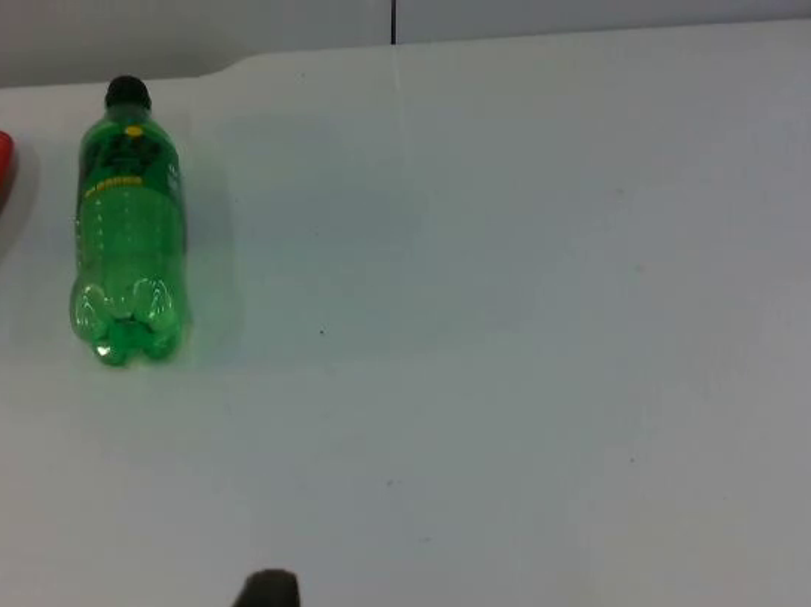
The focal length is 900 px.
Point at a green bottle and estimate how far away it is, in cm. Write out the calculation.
Position in the image: (128, 301)
Edges: (76, 218), (183, 224)
Size in the image = √((183 − 76)² + (224 − 218)²) = 107 px
Physical size ≈ 6.1 cm
Distance = focal length × physical size / size in the image = 900 × 6.1 / 107 = 51.3 cm
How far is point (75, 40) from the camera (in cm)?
71.5
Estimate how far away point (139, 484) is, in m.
0.464
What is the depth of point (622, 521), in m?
0.439
